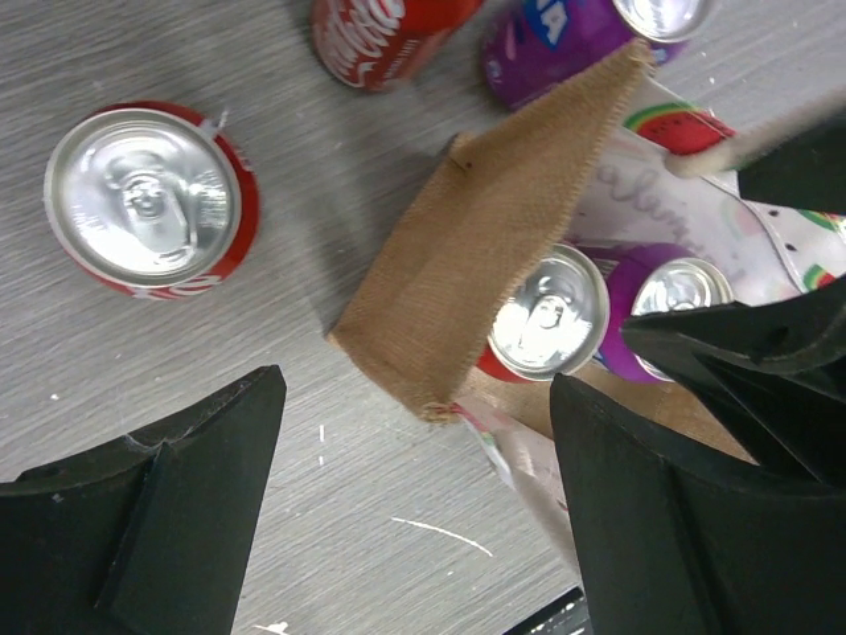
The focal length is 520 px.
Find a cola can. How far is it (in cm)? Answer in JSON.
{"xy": [151, 197], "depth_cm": 15.7}
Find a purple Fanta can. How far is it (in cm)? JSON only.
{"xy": [542, 42], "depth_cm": 22.7}
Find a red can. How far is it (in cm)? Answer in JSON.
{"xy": [372, 42], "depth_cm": 20.6}
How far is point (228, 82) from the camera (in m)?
0.259
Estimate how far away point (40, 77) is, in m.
0.238
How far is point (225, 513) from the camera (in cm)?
10.6
